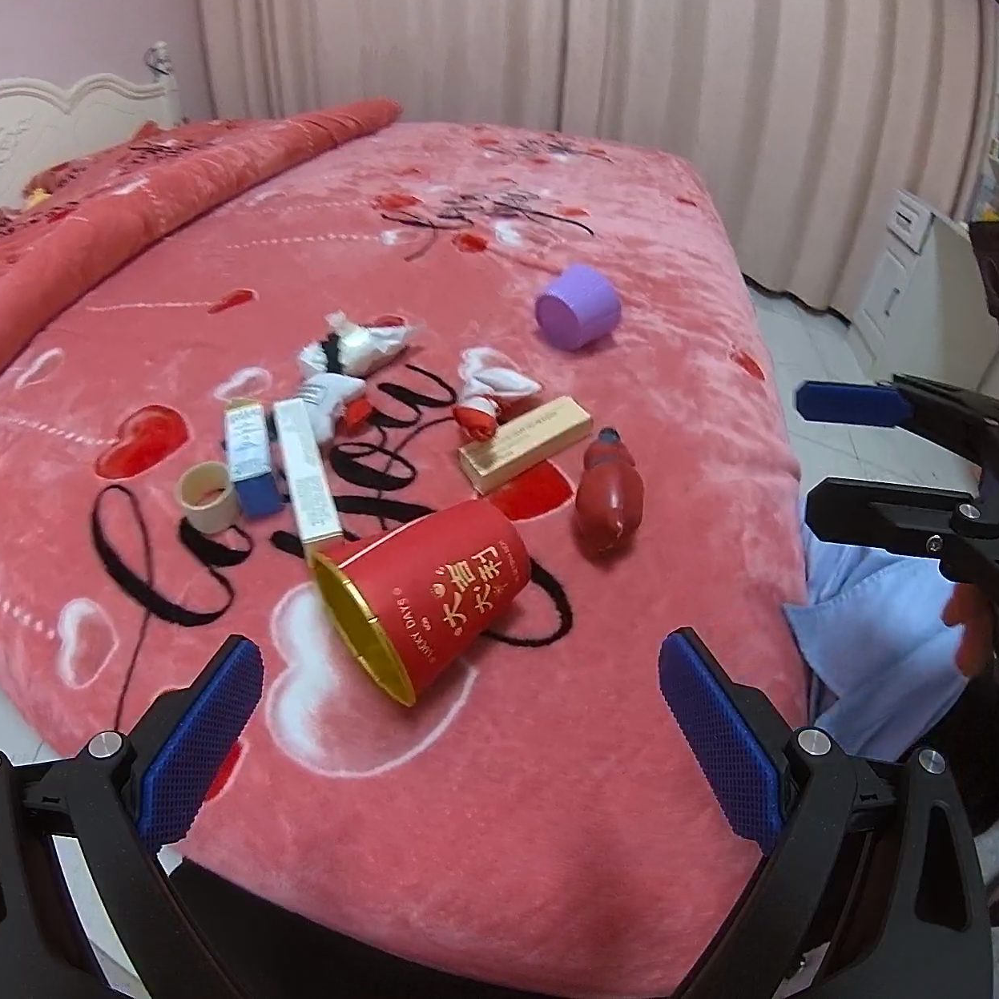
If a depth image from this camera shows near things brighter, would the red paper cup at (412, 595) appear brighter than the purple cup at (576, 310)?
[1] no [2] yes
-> [2] yes
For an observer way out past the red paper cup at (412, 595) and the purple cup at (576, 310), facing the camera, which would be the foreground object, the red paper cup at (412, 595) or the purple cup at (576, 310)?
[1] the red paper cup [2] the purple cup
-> [2] the purple cup
